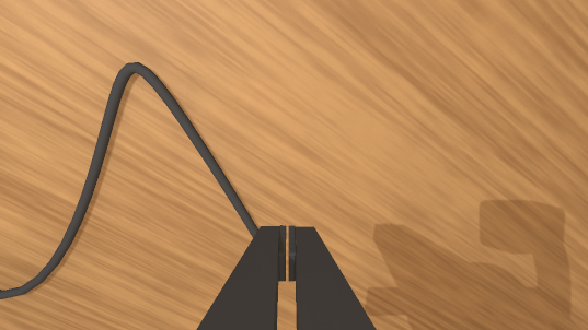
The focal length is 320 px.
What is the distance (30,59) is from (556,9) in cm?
30.0

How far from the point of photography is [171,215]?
22.2 cm

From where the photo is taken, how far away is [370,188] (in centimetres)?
22.1

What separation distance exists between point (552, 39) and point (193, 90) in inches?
8.37

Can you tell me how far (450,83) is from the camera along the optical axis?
0.196m

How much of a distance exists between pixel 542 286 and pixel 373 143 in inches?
7.54

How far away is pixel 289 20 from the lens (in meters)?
0.179

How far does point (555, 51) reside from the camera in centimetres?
19.1

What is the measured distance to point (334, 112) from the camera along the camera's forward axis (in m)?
0.199

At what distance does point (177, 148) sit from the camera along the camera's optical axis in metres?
0.204

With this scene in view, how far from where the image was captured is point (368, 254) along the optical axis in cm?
24.1

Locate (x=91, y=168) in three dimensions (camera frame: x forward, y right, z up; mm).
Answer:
(200, -128, -2)

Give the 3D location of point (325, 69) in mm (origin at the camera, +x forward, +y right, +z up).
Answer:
(189, 18, 57)

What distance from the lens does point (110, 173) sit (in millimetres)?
209

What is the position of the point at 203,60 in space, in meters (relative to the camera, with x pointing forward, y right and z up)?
(0.185, -0.053, 0.061)

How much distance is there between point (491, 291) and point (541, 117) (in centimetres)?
14.2
